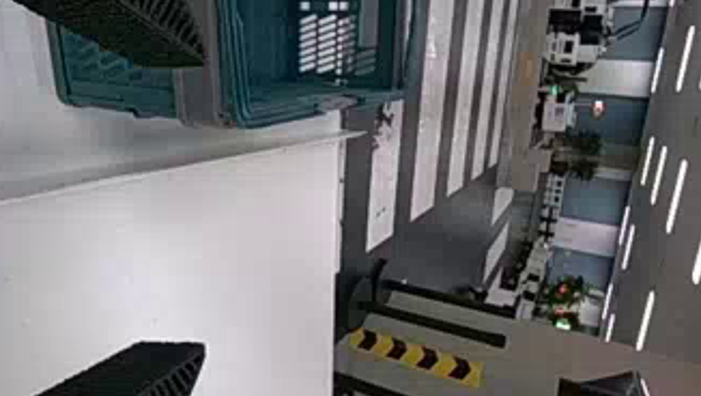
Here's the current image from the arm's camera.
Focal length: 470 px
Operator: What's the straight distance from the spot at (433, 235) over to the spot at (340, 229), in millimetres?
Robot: around 1808 mm
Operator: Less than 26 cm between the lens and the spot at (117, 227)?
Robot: no
